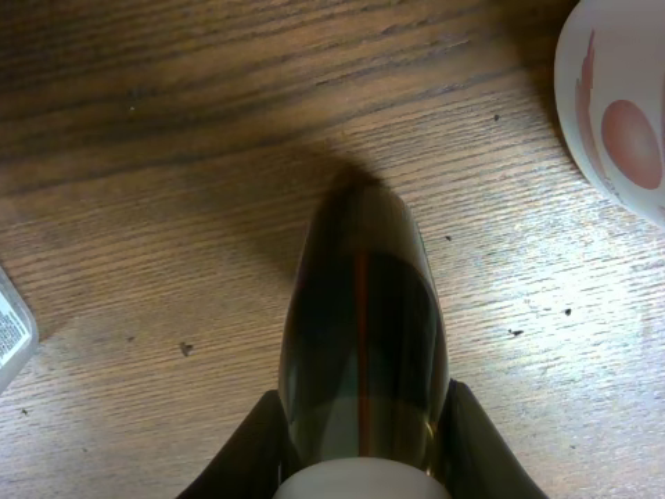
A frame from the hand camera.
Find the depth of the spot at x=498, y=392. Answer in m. 0.174 metres
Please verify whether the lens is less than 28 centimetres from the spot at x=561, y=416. yes
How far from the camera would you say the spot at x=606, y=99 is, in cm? 9.9 centimetres
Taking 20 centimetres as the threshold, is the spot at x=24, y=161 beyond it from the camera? no
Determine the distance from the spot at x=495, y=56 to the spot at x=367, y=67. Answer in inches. 1.4 inches
